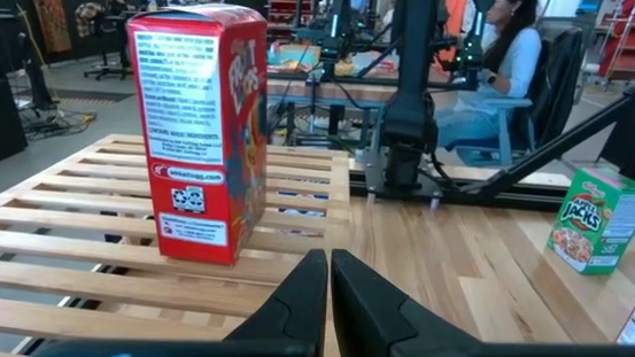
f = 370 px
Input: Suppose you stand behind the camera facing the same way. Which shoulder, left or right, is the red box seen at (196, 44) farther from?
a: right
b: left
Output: a
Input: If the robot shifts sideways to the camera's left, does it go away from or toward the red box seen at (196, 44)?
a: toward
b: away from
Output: a
